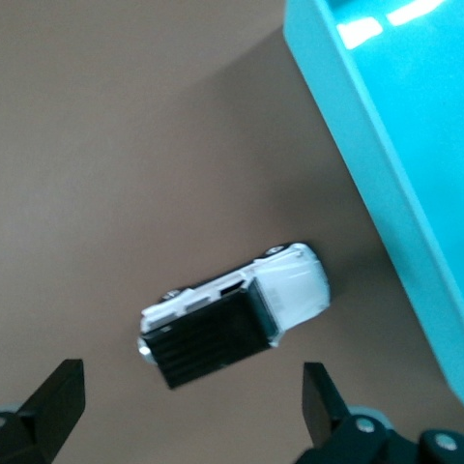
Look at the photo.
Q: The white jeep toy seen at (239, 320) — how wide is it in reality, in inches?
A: around 2.2 in
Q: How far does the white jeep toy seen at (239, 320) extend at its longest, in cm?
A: around 14.2 cm
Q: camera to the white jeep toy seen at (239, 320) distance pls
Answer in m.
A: around 0.227 m
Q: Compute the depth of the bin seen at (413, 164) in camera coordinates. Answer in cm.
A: around 25.3 cm
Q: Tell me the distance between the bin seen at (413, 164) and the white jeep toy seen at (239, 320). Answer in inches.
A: around 6.2 in
